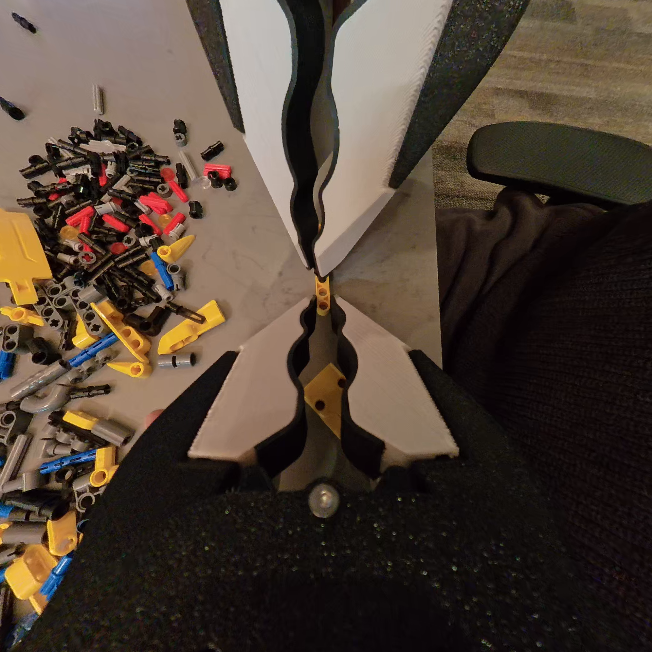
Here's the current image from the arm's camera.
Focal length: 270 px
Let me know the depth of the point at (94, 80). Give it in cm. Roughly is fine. About 19 cm.
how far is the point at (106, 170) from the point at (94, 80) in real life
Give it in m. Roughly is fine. I'd say 0.09 m.
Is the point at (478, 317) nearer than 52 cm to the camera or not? Yes
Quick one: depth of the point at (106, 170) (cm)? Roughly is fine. Close to 17 cm.
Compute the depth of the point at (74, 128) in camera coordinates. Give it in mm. The depth is 174 mm.
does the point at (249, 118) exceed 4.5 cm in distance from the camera Yes
